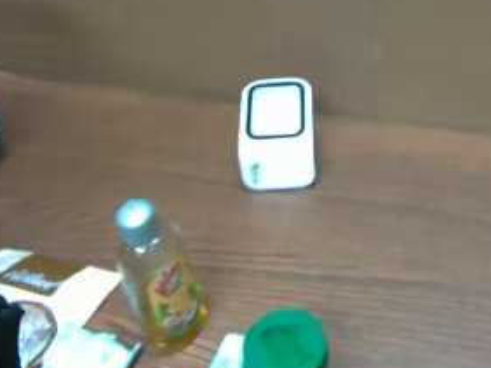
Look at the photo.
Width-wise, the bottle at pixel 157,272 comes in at 0.056 metres.
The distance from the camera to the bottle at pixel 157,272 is 0.474 metres.
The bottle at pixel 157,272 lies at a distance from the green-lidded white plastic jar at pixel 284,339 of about 0.121 metres.
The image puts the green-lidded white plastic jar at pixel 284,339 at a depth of 0.443 metres.
